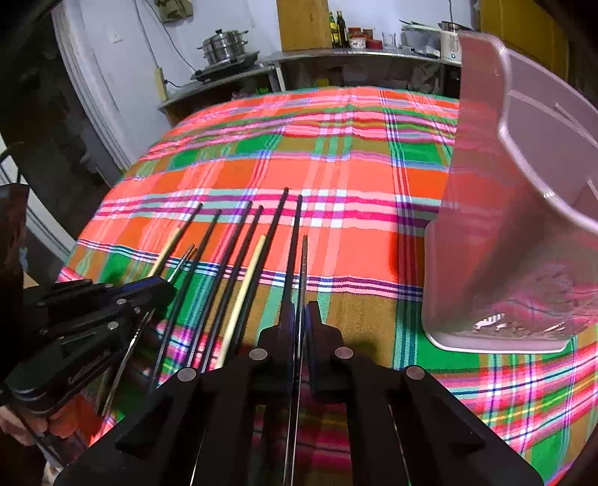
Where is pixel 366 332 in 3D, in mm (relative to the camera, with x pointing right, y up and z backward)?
(39, -46, -121)

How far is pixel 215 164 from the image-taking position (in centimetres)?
24.8

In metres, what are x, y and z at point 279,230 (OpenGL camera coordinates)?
(-0.014, 0.016, -0.176)

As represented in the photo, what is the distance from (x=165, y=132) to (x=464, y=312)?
5.022 feet

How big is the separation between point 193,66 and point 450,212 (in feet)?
5.892

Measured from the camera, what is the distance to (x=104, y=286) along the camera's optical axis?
0.405ft

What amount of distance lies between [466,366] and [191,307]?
18.5cm

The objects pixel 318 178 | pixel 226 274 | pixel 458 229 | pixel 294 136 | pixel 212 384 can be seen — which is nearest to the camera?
pixel 212 384

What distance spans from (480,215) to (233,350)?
14.4cm

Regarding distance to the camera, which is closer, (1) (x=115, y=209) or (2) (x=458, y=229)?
(2) (x=458, y=229)

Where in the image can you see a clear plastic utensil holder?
(523, 224)

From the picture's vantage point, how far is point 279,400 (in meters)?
0.066

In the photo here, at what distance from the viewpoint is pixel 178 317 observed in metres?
0.149

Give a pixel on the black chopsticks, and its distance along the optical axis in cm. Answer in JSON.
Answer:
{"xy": [272, 226], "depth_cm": 17.9}

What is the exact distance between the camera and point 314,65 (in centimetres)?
102.9

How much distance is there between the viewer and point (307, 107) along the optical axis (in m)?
0.325

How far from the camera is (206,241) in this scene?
18.5 centimetres

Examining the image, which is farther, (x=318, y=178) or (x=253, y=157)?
(x=253, y=157)

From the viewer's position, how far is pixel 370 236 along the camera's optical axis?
0.517ft
